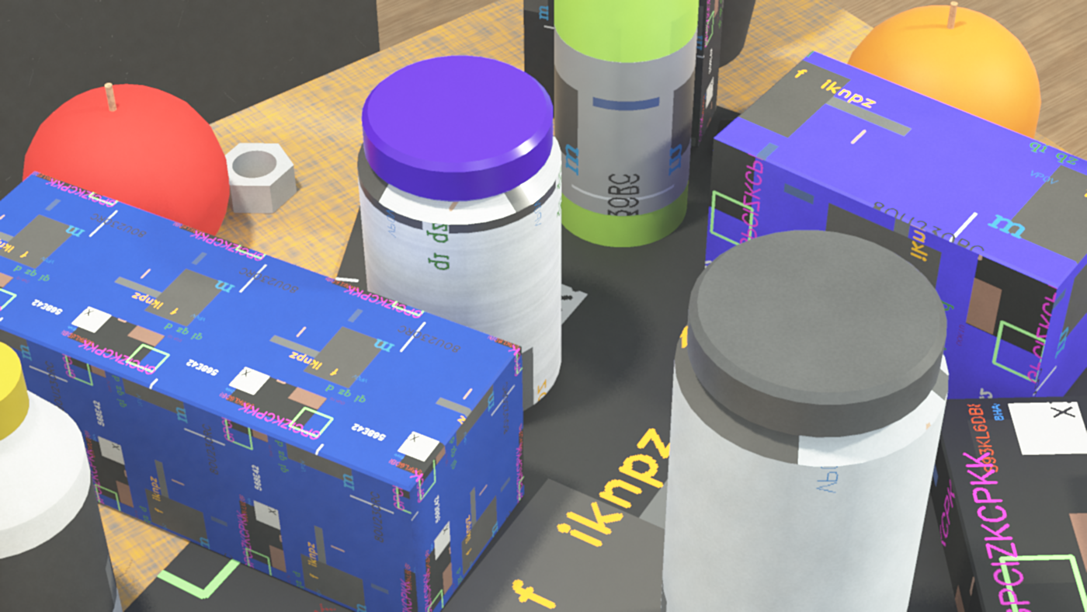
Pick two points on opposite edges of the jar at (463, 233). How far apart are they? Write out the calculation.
Actual span ≈ 6.2 cm
Opposite edges: (362, 233), (560, 233)
Span in pixels = 560 − 362 = 198 px
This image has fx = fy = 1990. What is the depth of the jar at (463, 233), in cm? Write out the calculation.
Distance from the camera = focal length × actual span ÷ span in pixels = 1990 × 6.2 ÷ 198 = 62.3 cm
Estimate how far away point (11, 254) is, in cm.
63.0
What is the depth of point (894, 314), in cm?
48.2
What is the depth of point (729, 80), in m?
0.81
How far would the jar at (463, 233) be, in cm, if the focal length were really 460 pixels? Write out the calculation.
Distance from the camera = focal length × actual span ÷ span in pixels = 460 × 6.2 ÷ 198 = 14.4 cm
